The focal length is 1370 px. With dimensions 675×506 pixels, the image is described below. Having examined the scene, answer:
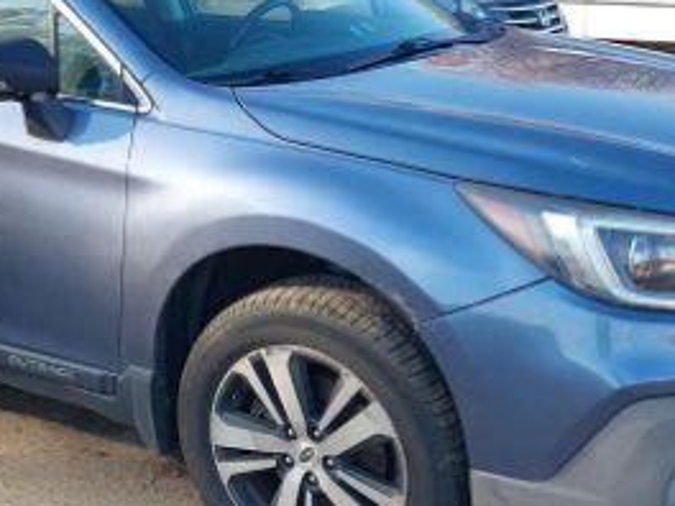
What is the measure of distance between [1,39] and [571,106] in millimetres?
1544

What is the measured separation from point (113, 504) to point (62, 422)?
659 mm

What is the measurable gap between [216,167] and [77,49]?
597 mm

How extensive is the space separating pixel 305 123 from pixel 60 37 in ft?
2.63

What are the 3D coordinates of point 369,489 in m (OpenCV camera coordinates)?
(0.07, 0.56, 3.30)

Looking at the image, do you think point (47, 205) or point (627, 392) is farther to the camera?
point (47, 205)

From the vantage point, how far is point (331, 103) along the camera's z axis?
11.4 ft

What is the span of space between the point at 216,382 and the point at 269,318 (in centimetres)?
26

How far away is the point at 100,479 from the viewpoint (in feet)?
13.4

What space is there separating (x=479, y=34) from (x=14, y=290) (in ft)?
5.69

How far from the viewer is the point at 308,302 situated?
3.26 m

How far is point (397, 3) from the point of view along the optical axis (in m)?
4.53

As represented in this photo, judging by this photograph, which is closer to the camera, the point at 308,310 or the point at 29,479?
the point at 308,310

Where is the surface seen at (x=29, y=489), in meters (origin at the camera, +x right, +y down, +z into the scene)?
(-0.92, 0.70, 4.02)

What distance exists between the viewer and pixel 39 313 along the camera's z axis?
3739 mm

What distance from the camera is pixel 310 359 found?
10.8 feet

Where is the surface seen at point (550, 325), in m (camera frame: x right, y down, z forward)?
(0.45, 0.16, 2.99)

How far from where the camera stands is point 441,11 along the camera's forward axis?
463 cm

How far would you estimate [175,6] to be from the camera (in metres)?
3.87

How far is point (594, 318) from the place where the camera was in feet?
9.77

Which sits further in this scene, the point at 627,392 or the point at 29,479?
the point at 29,479
